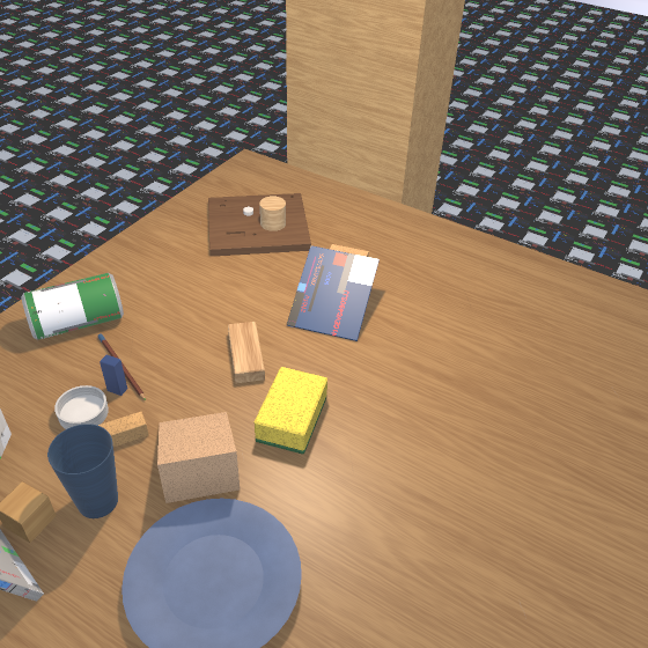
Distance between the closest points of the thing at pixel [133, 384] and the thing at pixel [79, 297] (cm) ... 1.6 centimeters
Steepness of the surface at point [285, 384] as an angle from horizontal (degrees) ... 0 deg
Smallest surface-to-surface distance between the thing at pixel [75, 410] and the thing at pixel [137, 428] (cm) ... 1.5 centimeters
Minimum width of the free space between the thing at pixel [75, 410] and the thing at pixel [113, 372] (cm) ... 1.3 centimeters
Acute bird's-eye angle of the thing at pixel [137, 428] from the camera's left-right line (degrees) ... 25 deg
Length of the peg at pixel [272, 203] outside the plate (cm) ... 4.0 centimeters
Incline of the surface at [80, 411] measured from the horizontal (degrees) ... 0 deg
